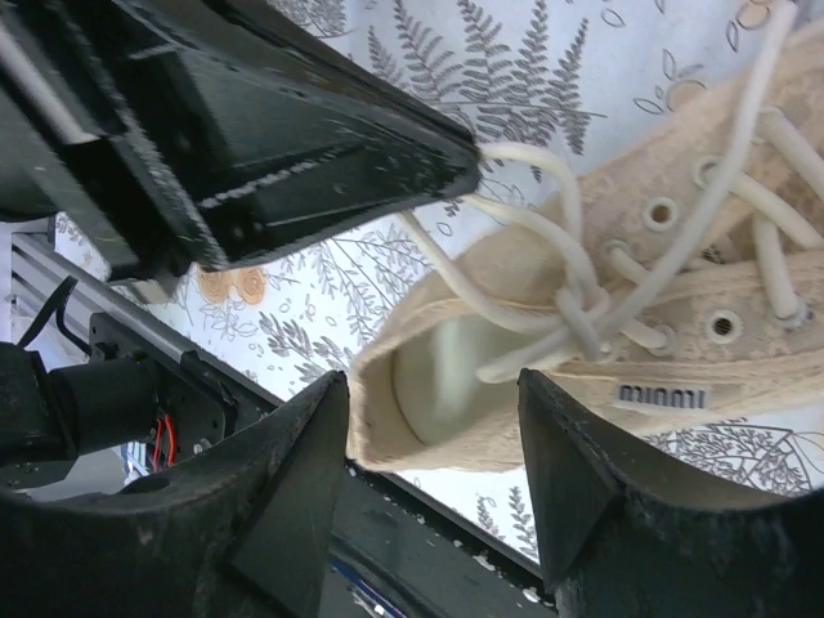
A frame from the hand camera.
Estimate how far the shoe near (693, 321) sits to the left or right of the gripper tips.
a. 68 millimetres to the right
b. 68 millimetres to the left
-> a. 68 millimetres to the right
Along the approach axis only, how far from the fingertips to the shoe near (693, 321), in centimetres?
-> 1.0 centimetres
